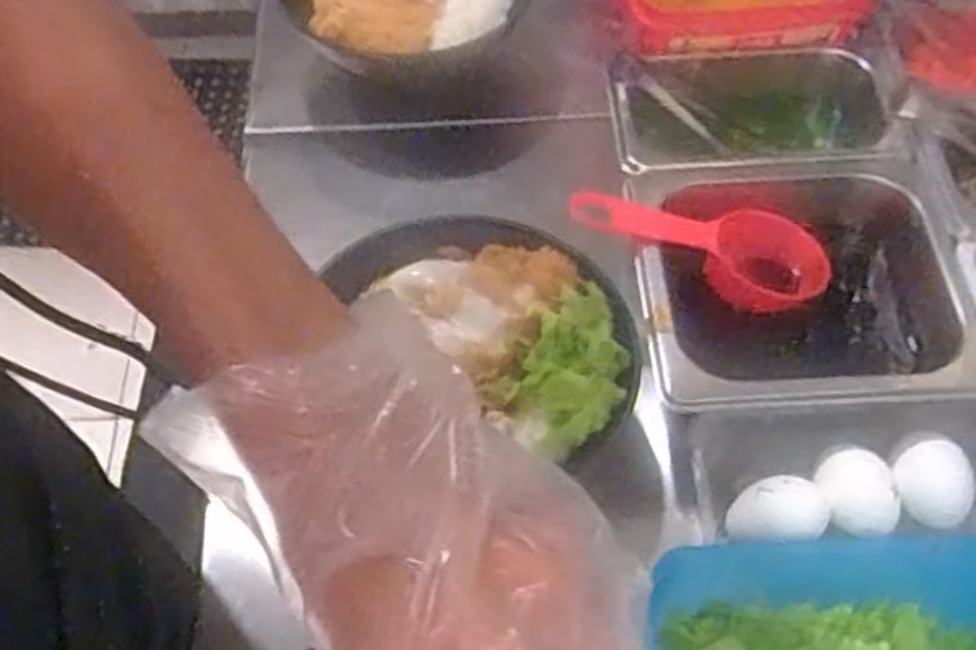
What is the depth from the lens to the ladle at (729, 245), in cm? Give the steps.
Opposite edges: (574, 219), (821, 244)
True size across the line of sight ≈ 14.3 cm
Size in the image = √((821 − 574)² + (244 − 219)²) = 248 px
Focal length ≈ 910 px
Depth = focal length × true size / size in the image = 910 × 14.3 / 248 = 52.5 cm
